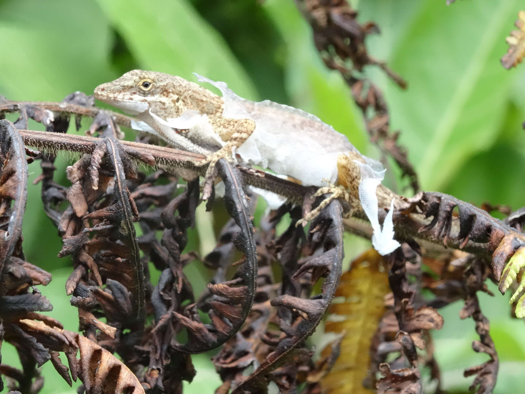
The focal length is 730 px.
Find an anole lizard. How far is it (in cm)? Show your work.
Location: (254, 139)
Edges: (101, 84), (395, 196)
Size in the image = sqrt((395 - 101)**2 + (196 - 84)**2) = 315 px
Real size ~ 5.3 cm
Depth = focal length * real size / size in the image = 730 * 5.3 / 315 = 12.3 cm
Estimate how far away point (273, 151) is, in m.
0.124
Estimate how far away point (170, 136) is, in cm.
12.1
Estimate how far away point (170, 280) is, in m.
0.103
